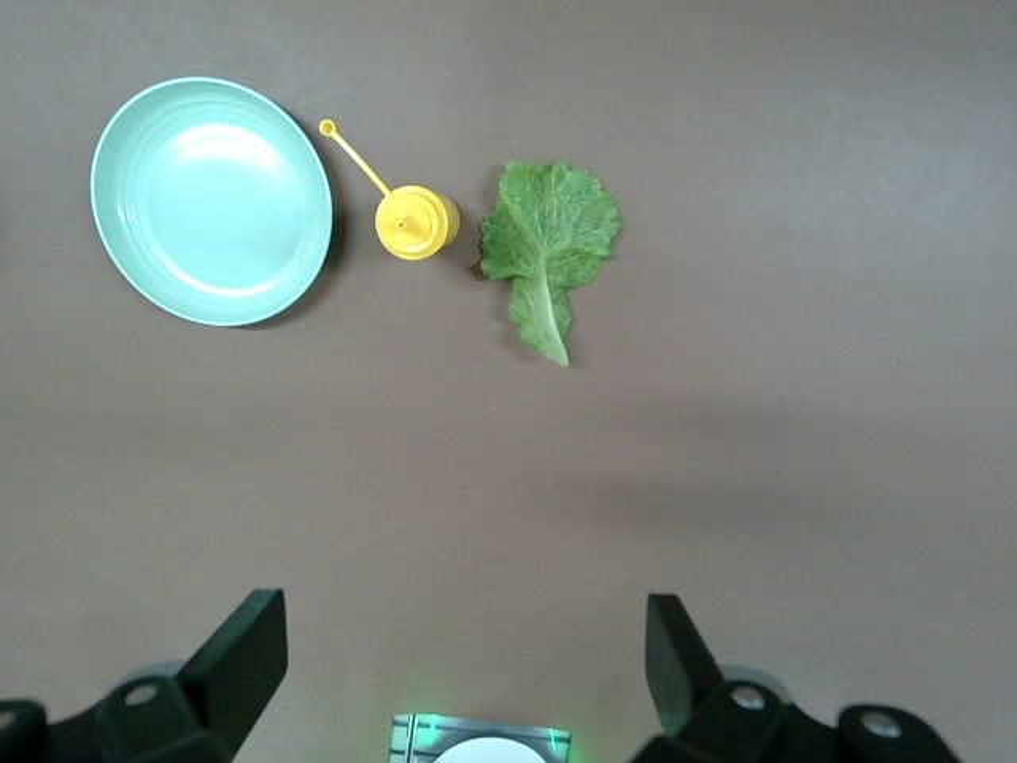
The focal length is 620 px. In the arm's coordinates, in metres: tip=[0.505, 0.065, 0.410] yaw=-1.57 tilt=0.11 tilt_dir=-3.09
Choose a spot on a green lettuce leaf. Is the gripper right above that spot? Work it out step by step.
Green lettuce leaf: pixel (547, 239)
Spot straight below the gripper: (493, 348)
Error right in the image ≈ 0.048 m
Error up in the image ≈ 0.097 m
Image right, in the arm's axes = (cos(yaw), sin(yaw)) = (cos(-1.57), sin(-1.57)) = (0.001, -1.000)
Image up, in the arm's axes = (-sin(yaw), cos(yaw)) = (1.000, 0.001)
Move = error right × image right + error up × image up = 0.048 × (0.001, -1.000) + 0.097 × (1.000, 0.001) = (0.097, -0.048) m
New position = tip + move = (0.505, 0.065) + (0.097, -0.048) = (0.602, 0.017) m
Distance to move = √(0.097² + (-0.048)²) = 0.108 m
Lined up (within 0.02 m)? 0.108 ≥ 0.02, so no
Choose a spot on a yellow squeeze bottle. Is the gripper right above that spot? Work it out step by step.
Yellow squeeze bottle: pixel (417, 221)
Spot straight below the gripper: (493, 348)
Error right in the image ≈ -0.044 m
Error up in the image ≈ 0.109 m
Image right, in the arm's axes = (cos(yaw), sin(yaw)) = (cos(-1.57), sin(-1.57)) = (0.001, -1.000)
Image up, in the arm's axes = (-sin(yaw), cos(yaw)) = (1.000, 0.001)
Move = error right × image right + error up × image up = -0.044 × (0.001, -1.000) + 0.109 × (1.000, 0.001) = (0.109, 0.044) m
New position = tip + move = (0.505, 0.065) + (0.109, 0.044) = (0.614, 0.109) m
Distance to move = √(0.109² + 0.044²) = 0.118 m
Lined up (within 0.02 m)? 0.118 ≥ 0.02, so no
